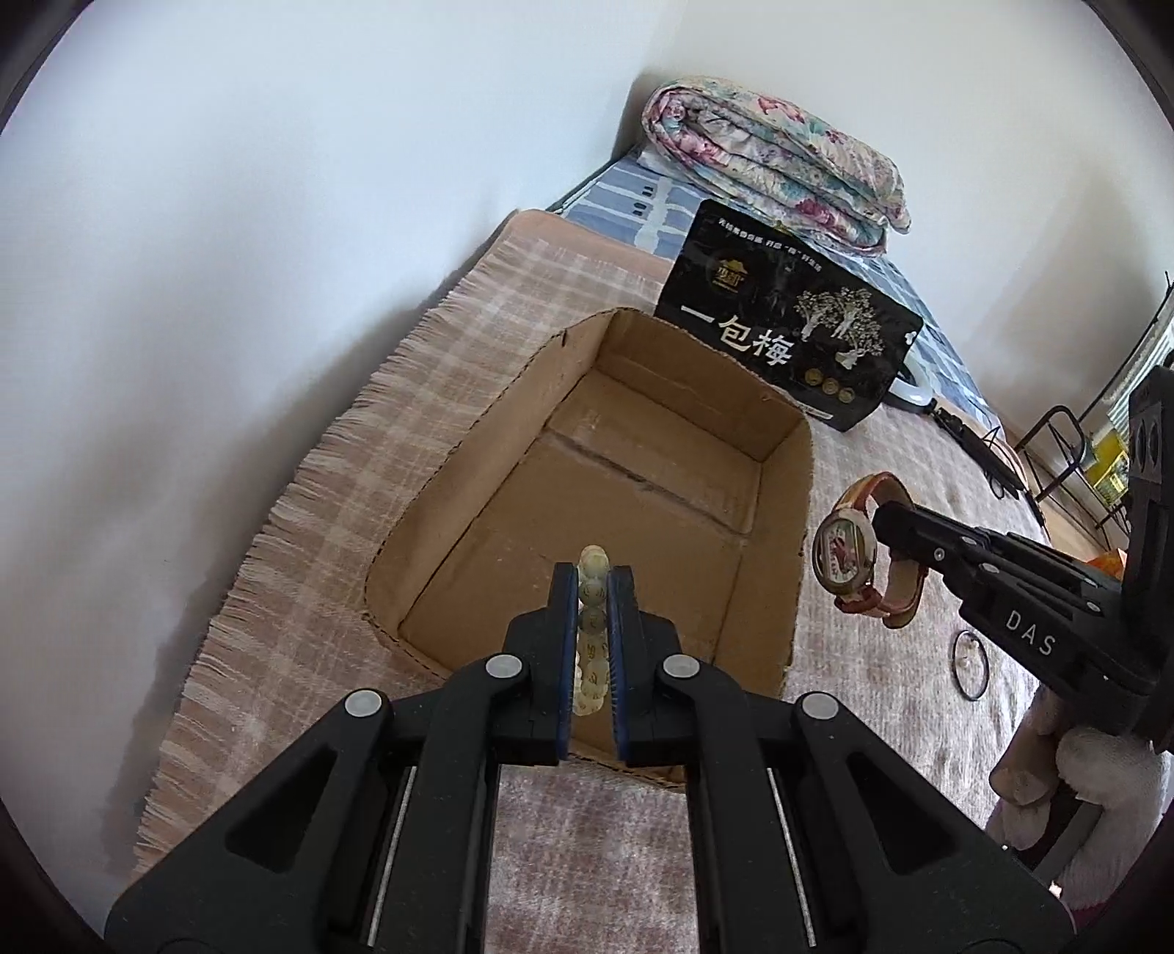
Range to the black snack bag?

about 352 millimetres

